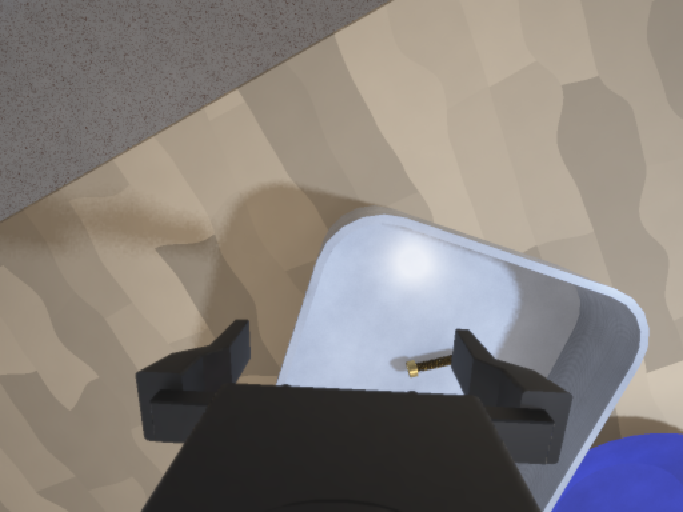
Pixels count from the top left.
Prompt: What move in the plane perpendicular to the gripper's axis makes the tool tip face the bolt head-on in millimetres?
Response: 57 mm to the right, 73 mm down

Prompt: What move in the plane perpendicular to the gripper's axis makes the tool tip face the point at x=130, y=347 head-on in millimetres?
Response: 176 mm to the left, 64 mm down

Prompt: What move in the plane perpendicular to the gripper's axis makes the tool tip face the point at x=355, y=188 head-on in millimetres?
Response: 1 mm to the right, 59 mm up

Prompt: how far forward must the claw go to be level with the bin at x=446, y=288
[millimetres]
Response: 111 mm

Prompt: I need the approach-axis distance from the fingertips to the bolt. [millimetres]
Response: 102 mm

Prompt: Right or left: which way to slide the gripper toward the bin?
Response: Right

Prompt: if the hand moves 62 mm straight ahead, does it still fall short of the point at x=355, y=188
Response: Yes

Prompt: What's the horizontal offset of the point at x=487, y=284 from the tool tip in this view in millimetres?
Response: 100 mm to the right

